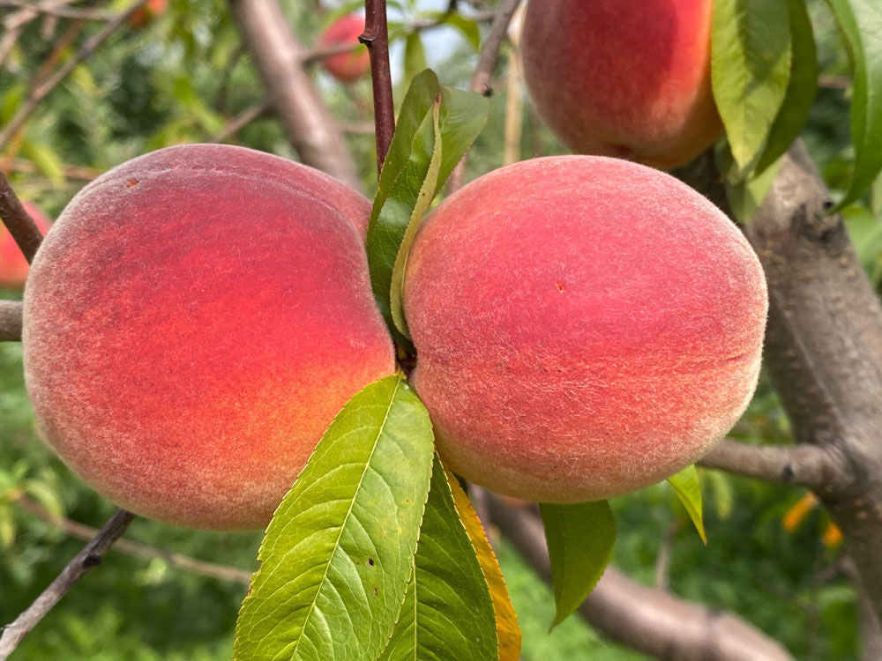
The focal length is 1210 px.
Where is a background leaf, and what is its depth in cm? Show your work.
Position in the image: (577, 550)
Edge pixels: (559, 623), (584, 502)
Span in pixels = sqrt((584 - 559)^2 + (623 - 502)^2) = 124 px
Actual span ≈ 2.8 cm
Depth = focal length * actual span / span in pixels = 1210 * 2.8 / 124 = 27.3 cm
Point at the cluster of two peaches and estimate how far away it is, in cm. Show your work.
Position in the image: (293, 330)
Edge pixels: (28, 336), (764, 315)
Span in pixels = sqrt((764 - 28)^2 + (336 - 315)^2) = 736 px
Actual span ≈ 13.8 cm
Depth = focal length * actual span / span in pixels = 1210 * 13.8 / 736 = 22.7 cm
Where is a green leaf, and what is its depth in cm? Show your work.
Position in the image: (414, 169)
Edge pixels: (377, 304), (446, 87)
Span in pixels = sqrt((446 - 377)^2 + (304 - 87)^2) = 228 px
Actual span ≈ 4.5 cm
Depth = focal length * actual span / span in pixels = 1210 * 4.5 / 228 = 23.9 cm
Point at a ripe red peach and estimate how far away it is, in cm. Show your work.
Position in the image: (200, 330)
Edge pixels: (121, 504), (280, 158)
Span in pixels = sqrt((280 - 121)^2 + (504 - 158)^2) = 381 px
Actual span ≈ 7.2 cm
Depth = focal length * actual span / span in pixels = 1210 * 7.2 / 381 = 22.9 cm
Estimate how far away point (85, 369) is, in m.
0.22
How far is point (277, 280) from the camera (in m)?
0.23
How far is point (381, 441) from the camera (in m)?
0.23
